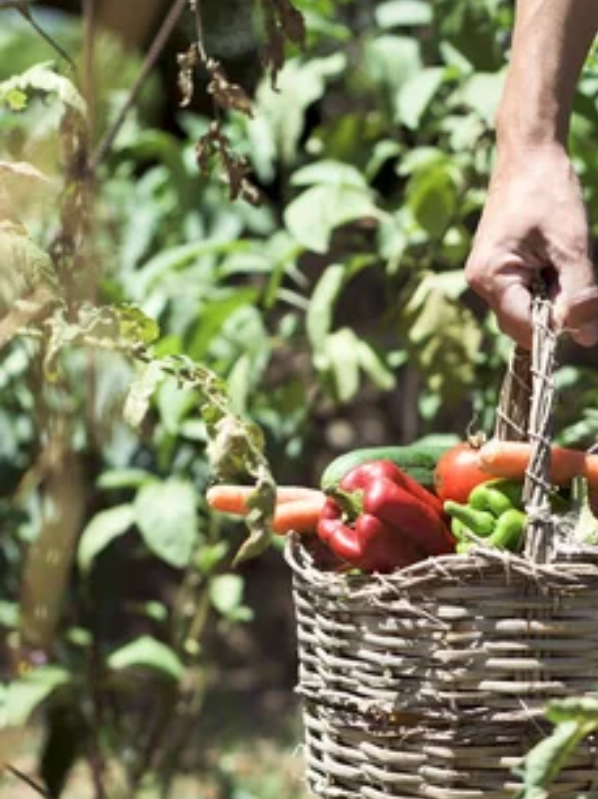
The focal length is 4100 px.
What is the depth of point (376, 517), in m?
3.087
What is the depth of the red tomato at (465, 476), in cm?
316.8
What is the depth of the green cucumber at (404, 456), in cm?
331.4
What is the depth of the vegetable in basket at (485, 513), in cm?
307.9
